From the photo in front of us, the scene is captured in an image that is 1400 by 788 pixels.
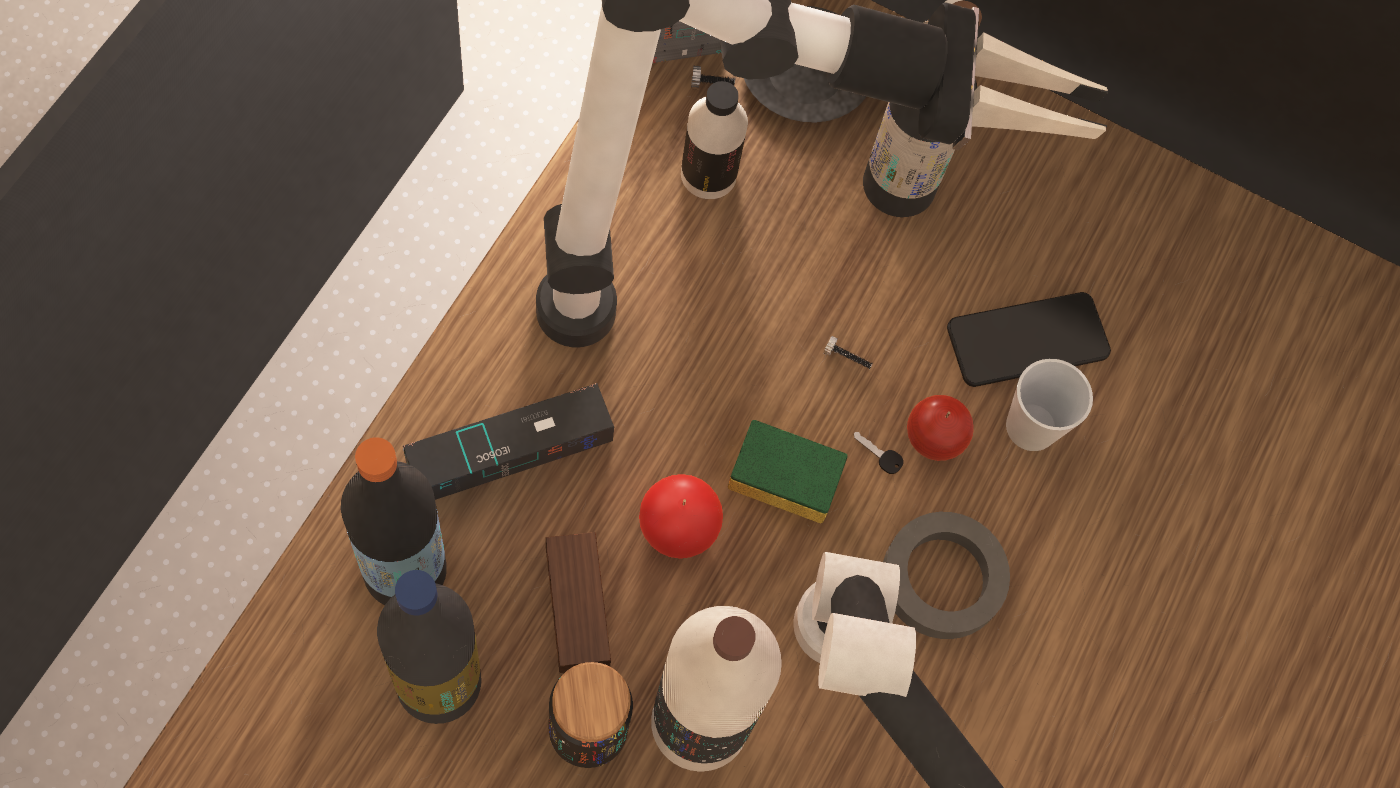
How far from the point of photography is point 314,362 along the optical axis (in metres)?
2.368

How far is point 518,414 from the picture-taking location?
5.315ft

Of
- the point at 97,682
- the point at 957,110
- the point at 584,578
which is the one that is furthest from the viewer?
the point at 97,682

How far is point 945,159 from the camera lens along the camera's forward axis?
1683mm

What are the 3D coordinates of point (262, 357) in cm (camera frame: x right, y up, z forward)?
(-58.3, 4.9, 233.3)

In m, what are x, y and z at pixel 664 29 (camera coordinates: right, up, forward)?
(-0.036, 0.368, 1.766)

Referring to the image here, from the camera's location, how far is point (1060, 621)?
1.629 metres

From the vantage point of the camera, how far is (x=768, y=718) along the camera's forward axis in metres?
1.572

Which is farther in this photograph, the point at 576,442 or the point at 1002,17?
the point at 1002,17

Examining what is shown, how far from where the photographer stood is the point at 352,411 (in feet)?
7.698

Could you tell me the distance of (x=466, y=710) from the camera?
1.546 metres

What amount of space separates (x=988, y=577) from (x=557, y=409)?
428 mm

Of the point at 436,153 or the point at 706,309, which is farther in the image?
the point at 436,153

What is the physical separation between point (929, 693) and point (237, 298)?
3.767ft

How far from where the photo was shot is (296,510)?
2288 mm

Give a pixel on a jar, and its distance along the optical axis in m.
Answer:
[589, 714], 1.438 m

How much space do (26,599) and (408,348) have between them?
606 millimetres

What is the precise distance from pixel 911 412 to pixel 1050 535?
176 millimetres
